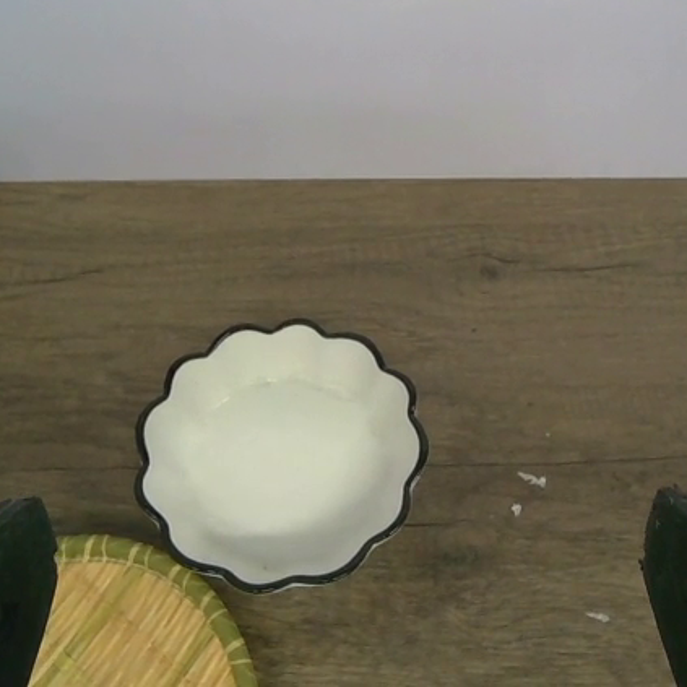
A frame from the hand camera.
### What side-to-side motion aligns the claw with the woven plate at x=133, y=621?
9.7cm to the left.

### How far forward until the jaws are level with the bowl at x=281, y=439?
21.1cm.

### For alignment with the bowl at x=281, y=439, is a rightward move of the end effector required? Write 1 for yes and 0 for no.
0

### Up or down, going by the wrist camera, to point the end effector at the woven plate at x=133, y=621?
Down.

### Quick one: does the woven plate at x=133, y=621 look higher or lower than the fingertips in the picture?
Lower.

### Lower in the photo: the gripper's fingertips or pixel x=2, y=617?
Pixel x=2, y=617.

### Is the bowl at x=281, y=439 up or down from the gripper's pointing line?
Down.

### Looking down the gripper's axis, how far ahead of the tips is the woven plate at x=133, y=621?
12.8cm.

